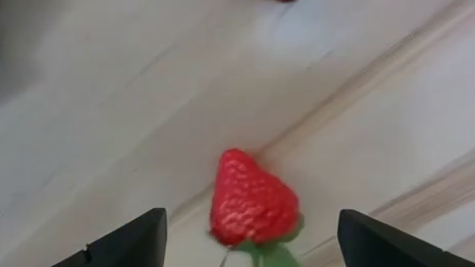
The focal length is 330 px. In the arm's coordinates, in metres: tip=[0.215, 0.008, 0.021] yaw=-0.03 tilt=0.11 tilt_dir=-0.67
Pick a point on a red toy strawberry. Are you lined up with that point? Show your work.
Red toy strawberry: at (256, 222)
Where the gripper would land: (254, 222)
Offset right in the image ≈ 0.000 m
Offset up in the image ≈ 0.001 m
Image right, in the arm's axes = (cos(yaw), sin(yaw)) = (cos(-0.03), sin(-0.03)) = (1.000, -0.030)
Image up, in the arm's axes = (-sin(yaw), cos(yaw)) = (0.030, 1.000)
Move = offset right × image right + offset up × image up = 0.000 × (1.000, -0.030) + 0.001 × (0.030, 1.000) = (0.000, 0.001) m
Goal = tip + move = (0.215, 0.008) + (0.000, 0.001) = (0.215, 0.009) m
Length of the move = √(0.000² + 0.001²) = 0.001 m
Lined up (within 0.02 m)? 0.001 < 0.02, so yes
